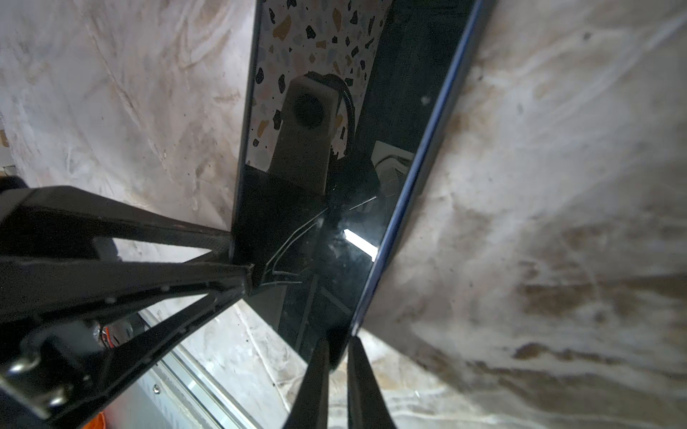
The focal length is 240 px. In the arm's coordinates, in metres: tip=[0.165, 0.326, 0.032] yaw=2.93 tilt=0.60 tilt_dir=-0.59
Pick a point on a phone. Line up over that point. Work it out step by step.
Phone: pixel (316, 242)
Spot straight below the gripper: (353, 326)
Error right in the picture: about -0.012 m
Error up in the picture: about 0.037 m
Picture right, in the arm's axes = (cos(yaw), sin(yaw)) = (cos(2.93), sin(2.93)) = (-0.978, 0.210)
Picture up, in the arm's axes = (-sin(yaw), cos(yaw)) = (-0.210, -0.978)
Move = error right * picture right + error up * picture up = -0.012 * (-0.978, 0.210) + 0.037 * (-0.210, -0.978) = (0.004, -0.039) m
New position = tip + move = (0.165, 0.326) + (0.004, -0.039) = (0.169, 0.287) m
Distance to move = sqrt(0.004^2 + (-0.039)^2) = 0.039 m
Lined up already (within 0.02 m)? 0.039 >= 0.02, so no
